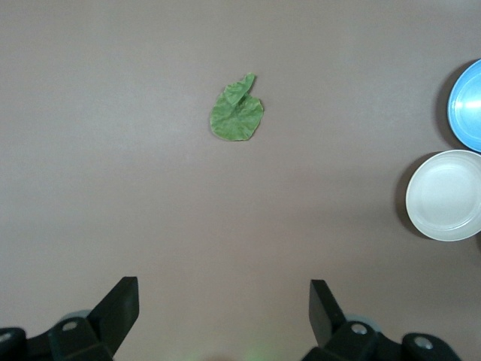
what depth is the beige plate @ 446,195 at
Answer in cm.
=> The depth of the beige plate @ 446,195 is 62.9 cm.
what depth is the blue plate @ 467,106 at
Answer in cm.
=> The depth of the blue plate @ 467,106 is 60.5 cm.
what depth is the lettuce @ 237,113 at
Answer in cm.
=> The depth of the lettuce @ 237,113 is 62.6 cm.
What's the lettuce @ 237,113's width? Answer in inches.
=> The lettuce @ 237,113 measures 4.0 in across.
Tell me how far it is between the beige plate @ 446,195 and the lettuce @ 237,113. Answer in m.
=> Between the beige plate @ 446,195 and the lettuce @ 237,113, the distance is 0.487 m.
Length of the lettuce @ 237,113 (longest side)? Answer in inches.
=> In the real world, the longest dimension of the lettuce @ 237,113 is about 5.8 in.
